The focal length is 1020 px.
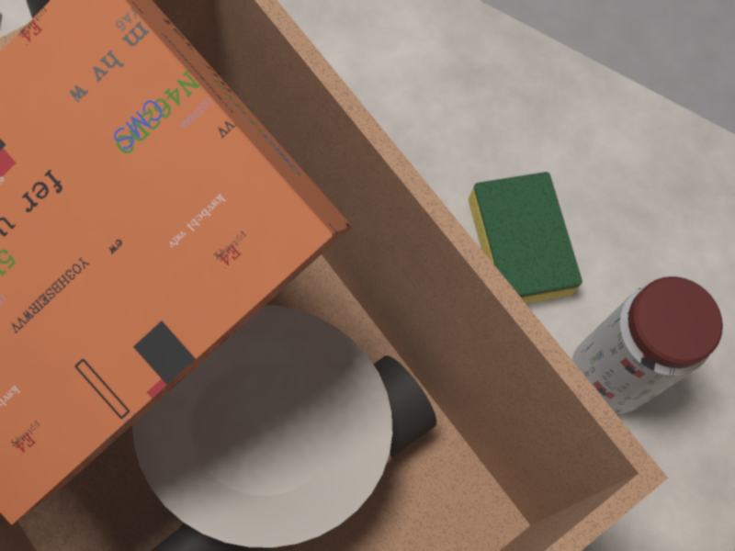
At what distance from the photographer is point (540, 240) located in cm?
76.3

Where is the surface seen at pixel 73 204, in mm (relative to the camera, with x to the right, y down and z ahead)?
(-138, -33, 481)

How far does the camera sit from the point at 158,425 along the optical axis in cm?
63.3

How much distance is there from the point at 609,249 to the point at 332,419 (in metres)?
0.276

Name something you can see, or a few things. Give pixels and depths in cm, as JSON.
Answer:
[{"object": "jar", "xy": [650, 342], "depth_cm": 62.8}, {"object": "plate", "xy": [269, 433], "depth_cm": 65.0}, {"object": "sponge", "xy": [525, 235], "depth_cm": 76.3}]

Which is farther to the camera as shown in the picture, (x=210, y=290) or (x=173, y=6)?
(x=173, y=6)

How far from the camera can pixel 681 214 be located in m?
0.816

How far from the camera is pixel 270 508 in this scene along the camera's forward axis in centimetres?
62.1

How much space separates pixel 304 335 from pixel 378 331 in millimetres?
89

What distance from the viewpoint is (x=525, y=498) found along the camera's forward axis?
688 millimetres

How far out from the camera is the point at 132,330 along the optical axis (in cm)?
48.4

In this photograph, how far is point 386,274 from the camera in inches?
26.25

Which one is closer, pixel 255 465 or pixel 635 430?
pixel 255 465

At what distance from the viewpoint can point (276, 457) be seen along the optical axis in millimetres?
643

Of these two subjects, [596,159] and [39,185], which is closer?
[39,185]

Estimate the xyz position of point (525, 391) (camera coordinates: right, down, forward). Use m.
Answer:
(0.089, 0.066, 0.579)

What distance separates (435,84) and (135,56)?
40.3 centimetres

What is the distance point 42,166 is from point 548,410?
0.294m
